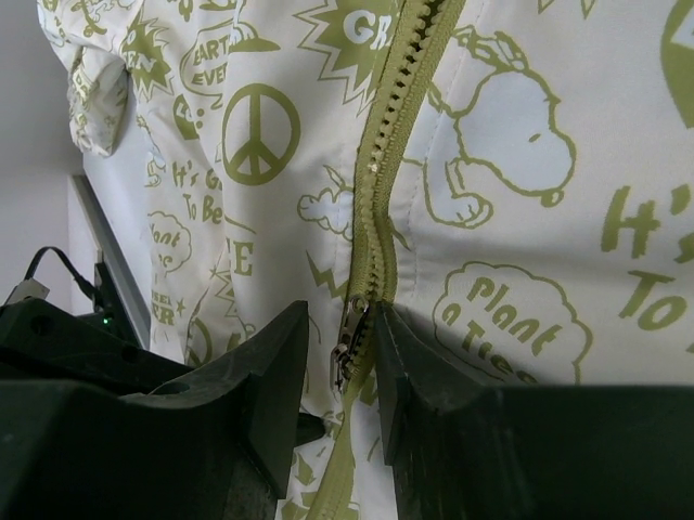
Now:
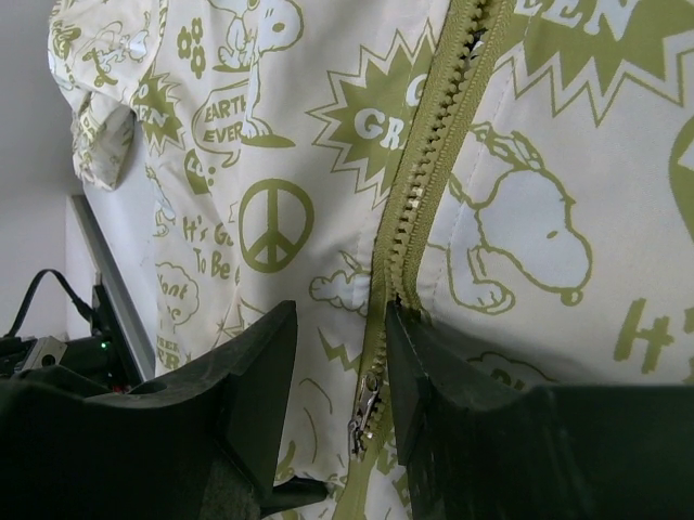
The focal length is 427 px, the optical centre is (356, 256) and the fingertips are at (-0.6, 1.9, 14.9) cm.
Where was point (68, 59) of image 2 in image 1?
[57, 10]
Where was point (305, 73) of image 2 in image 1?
out of view
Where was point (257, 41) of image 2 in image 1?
out of view
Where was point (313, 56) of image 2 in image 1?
out of view
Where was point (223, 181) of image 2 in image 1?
[212, 123]
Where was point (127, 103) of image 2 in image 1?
[116, 52]
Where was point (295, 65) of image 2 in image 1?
out of view
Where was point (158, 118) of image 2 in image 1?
[146, 63]
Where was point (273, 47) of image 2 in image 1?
out of view
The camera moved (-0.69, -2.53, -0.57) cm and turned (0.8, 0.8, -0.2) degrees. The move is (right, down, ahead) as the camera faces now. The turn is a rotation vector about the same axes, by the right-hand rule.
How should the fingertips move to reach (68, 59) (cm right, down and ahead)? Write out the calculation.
Match in image 1: (57, 10)
Lens distortion: small
With the camera's turn undone = (57, 10) rotated by (-0.8, -0.8, 0.2) degrees = (51, 14)
Disparity in y = 14 - 59 = -45 px
Pixels from centre = 14 - 256 = -242 px
Depth = (focal length * move down - pixels from centre * move ahead) / disparity = (427 * (-2.53) - (-242) * (-0.57)) / (-45) = (-1080.31 - 137.94) / (-45) = -1218.25 / (-45) = 27.1 cm
Right of the camera ~ -18.5 cm
Down from the camera ~ -12.8 cm
Offset = (right, down, depth) - fingertips = (-18.5, -12.8, 27.1) - (-0.6, 1.9, 14.9) = (-17.9, -14.7, 12.2) cm
Between the fingers? no
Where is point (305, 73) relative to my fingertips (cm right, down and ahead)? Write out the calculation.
Match in image 1: out of view, so can't triangulate
Estimated depth ~ 13.9 cm
Right of the camera = (x - centre x) * depth / focal length = (305 - 356) * 13.9 / 427 = -1.7 cm
Down from the camera = (y - centre y) * depth / focal length = (73 - 256) * 13.9 / 427 = -6.0 cm
Offset = (right, down, depth) - fingertips = (-1.7, -6.0, 13.9) - (-0.6, 1.9, 14.9) = (-1.1, -7.9, -1.0) cm
Between the fingers? no
